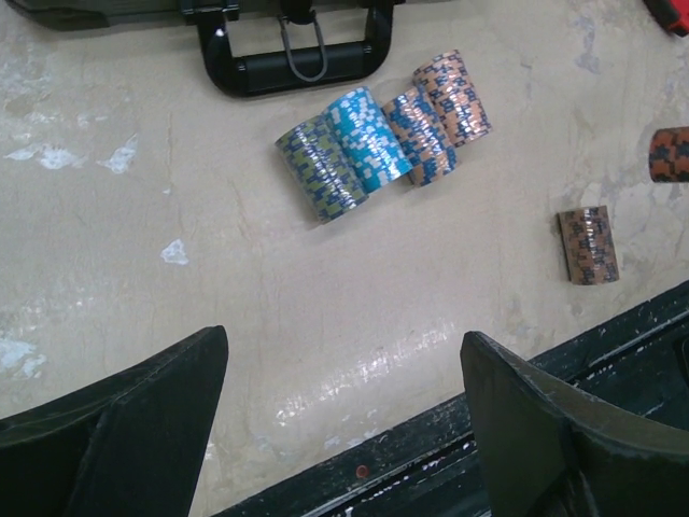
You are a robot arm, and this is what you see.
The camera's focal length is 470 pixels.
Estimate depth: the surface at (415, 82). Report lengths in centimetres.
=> 37.1cm
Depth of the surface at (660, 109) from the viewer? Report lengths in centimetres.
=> 47.2cm
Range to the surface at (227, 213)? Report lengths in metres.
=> 0.331m
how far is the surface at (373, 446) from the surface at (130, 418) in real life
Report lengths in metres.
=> 0.304m
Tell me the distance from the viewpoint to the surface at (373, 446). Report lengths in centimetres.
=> 36.2cm
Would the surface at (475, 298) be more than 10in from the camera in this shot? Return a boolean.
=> true
